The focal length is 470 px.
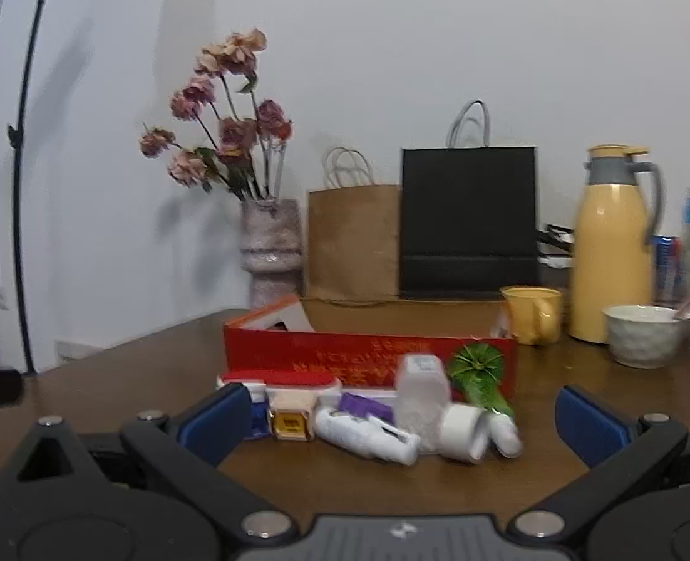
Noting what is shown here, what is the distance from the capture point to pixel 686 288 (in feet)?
2.33

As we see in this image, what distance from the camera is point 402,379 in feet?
1.21

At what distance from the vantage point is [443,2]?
0.86 metres

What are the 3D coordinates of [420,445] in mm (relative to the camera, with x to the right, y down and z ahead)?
(57, 131, 350)

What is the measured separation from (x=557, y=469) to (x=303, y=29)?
1.02m

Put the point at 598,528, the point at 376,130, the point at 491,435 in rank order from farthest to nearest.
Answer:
1. the point at 376,130
2. the point at 491,435
3. the point at 598,528

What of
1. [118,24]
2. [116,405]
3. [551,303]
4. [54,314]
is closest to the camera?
[116,405]

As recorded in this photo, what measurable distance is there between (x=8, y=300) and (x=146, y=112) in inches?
38.22

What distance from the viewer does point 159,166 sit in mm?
1139

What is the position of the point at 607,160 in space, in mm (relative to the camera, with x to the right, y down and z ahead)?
(399, -188, 620)

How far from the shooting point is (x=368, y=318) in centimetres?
71.7

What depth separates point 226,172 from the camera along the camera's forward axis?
0.93 m

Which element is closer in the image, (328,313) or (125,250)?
(328,313)

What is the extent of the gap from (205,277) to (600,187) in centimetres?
89.9

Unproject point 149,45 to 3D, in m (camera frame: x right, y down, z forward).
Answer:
(-0.576, -0.655, 1.120)

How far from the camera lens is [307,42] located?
972 millimetres

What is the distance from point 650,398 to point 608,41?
75.6 centimetres

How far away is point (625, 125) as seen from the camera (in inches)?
30.60

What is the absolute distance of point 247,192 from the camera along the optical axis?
94.0 cm

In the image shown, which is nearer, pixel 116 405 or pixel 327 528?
pixel 327 528

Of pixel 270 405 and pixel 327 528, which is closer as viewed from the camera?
pixel 327 528

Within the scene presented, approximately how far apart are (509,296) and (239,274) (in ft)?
2.13

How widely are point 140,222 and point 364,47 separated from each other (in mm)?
732
